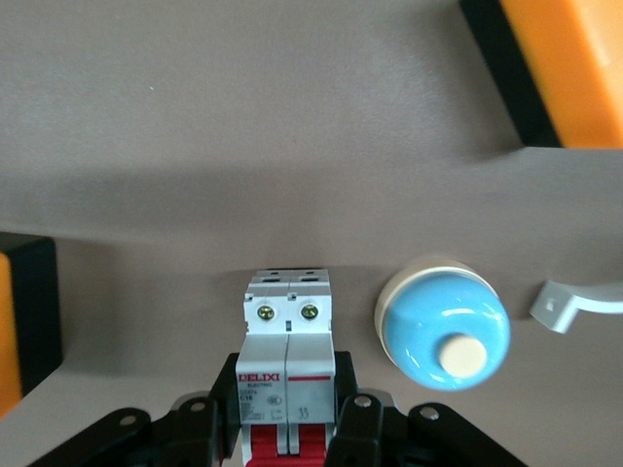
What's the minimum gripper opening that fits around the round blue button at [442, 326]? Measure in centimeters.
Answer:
roughly 6.5 centimeters
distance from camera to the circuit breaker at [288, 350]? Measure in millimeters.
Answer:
143 millimeters from the camera.
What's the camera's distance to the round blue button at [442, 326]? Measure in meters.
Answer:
Approximately 0.167 meters.
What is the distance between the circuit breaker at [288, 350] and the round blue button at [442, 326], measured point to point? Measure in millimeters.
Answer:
approx 71 millimeters
